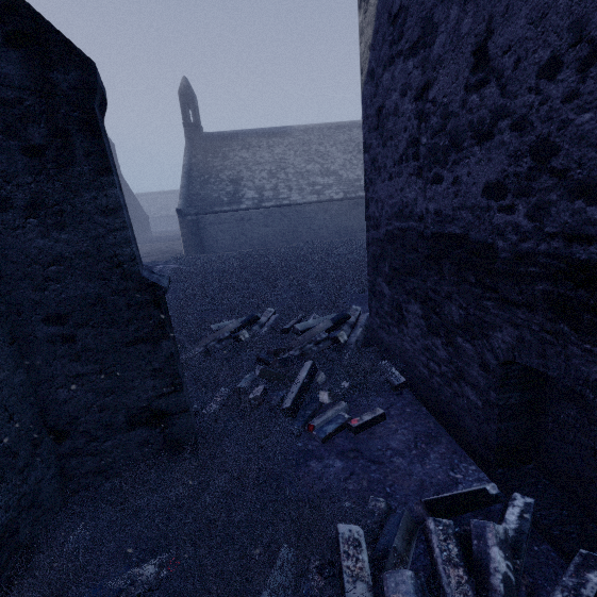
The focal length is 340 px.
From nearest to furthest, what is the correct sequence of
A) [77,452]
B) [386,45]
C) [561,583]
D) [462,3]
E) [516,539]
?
[561,583]
[516,539]
[462,3]
[77,452]
[386,45]

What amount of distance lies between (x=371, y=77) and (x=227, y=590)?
606cm

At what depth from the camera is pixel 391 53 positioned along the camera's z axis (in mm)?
4311

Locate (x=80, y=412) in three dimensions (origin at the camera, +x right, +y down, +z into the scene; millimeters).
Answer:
(-2085, 1087, 3207)

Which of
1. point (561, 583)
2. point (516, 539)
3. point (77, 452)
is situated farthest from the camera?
point (77, 452)

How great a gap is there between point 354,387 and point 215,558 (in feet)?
10.0

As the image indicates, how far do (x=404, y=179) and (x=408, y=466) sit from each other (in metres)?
3.40

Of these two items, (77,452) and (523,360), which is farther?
(77,452)

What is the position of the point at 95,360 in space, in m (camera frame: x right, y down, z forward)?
(-1.91, 0.58, 3.16)

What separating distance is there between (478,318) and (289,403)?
99.1 inches

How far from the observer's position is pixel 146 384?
3.40 meters

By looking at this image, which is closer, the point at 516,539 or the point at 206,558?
the point at 206,558

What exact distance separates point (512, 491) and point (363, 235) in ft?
77.1

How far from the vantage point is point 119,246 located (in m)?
3.03

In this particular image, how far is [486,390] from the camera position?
3290 millimetres

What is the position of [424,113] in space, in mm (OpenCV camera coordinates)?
(1341, -1980, 3691)

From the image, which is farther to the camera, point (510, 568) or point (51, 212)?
point (51, 212)

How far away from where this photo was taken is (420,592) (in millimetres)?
2103

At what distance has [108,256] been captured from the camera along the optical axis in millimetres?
3012

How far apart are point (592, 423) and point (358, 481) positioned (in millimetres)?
2122

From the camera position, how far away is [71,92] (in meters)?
2.67

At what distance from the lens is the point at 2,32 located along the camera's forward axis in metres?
2.42

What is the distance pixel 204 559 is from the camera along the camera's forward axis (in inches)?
101
